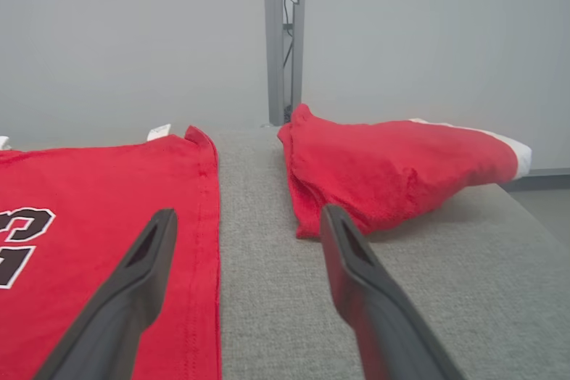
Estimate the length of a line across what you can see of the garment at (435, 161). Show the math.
True size ≈ 17.7 cm
Edges: (287, 172), (531, 155)
Apparent size = √((531 − 287)² + (172 − 155)²) = 245 px
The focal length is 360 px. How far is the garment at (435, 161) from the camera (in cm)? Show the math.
Depth = focal length × true size ÷ apparent size = 360 × 17.7 ÷ 245 = 26.0 cm
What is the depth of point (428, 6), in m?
0.65
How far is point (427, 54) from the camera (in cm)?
70.0
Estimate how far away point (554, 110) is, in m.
0.77
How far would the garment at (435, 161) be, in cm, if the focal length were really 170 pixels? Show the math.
Depth = focal length × true size ÷ apparent size = 170 × 17.7 ÷ 245 = 12.3 cm
